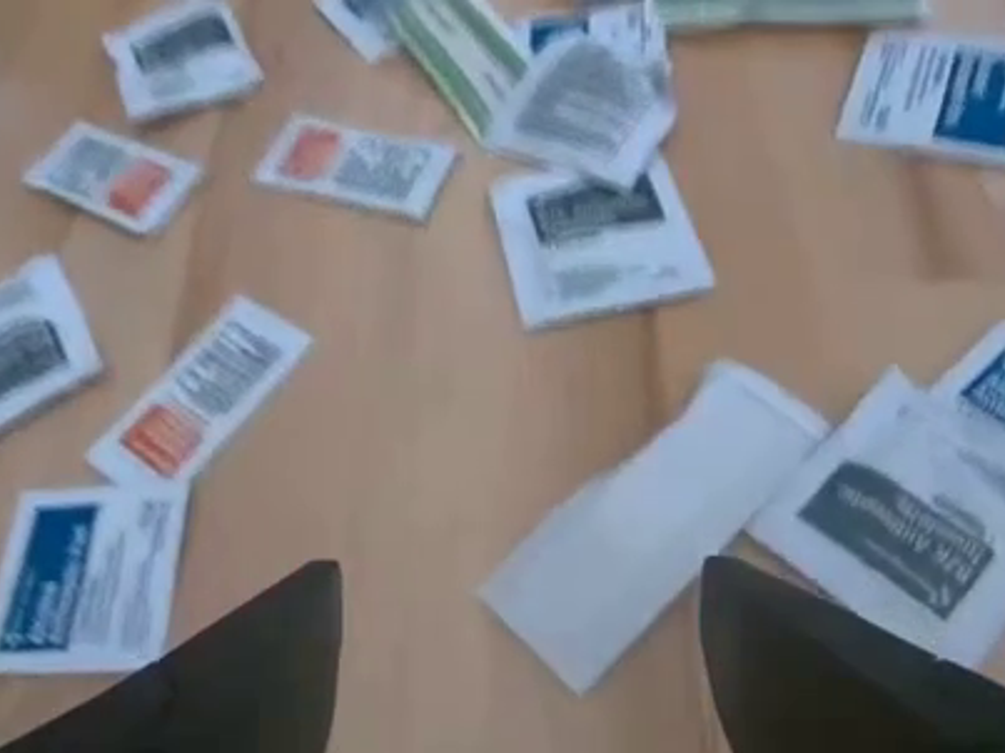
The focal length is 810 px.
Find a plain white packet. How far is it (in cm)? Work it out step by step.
Position in the image: (652, 522)
Edges: (527, 645), (777, 384)
Size in pixels = √((777 - 527)² + (645 - 384)²) = 361 px
Physical size ≈ 8.9 cm
Distance from the camera = focal length × physical size / size in pixels = 810 × 8.9 / 361 = 20.0 cm
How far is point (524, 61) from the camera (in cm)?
26.6
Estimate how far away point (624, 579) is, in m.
0.181
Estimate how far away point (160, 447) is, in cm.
21.9
